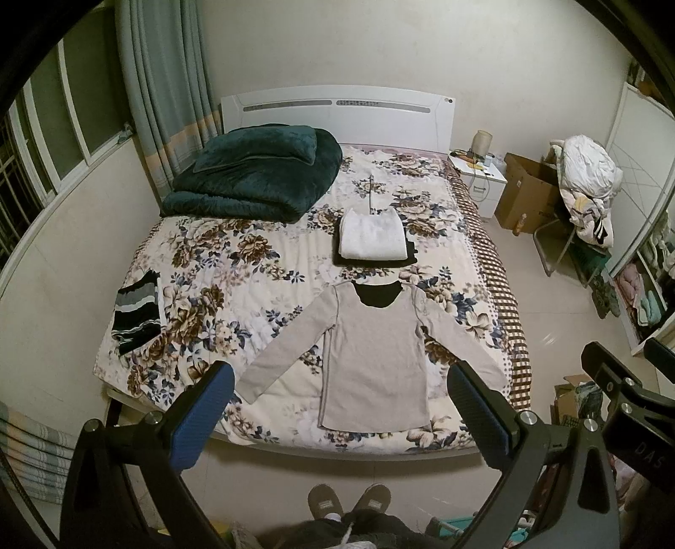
The vector from the spot at pixel (501, 228) to the floral bed at (220, 270) has a length of 205.3 cm.
The range from the camera to the dark green duvet at (257, 173) is 105.0 cm.
Along the camera's viewing axis, the folded white garment at (371, 235) is 91.2 cm out.
By my estimate, the spot at pixel (503, 356) is 68.5 cm from the camera.
The camera sees the striped garment at (137, 313) at a depth of 72.5 cm.
The camera sees the spot at pixel (475, 218) at a depth of 112.7 cm.
The real-world distance between the folded white garment at (371, 235) and the dark green duvet at (257, 173) is approximately 60.1 cm.
Of the spot at pixel (501, 228) and the floral bed at (220, 270), the camera is farther from the spot at pixel (501, 228).
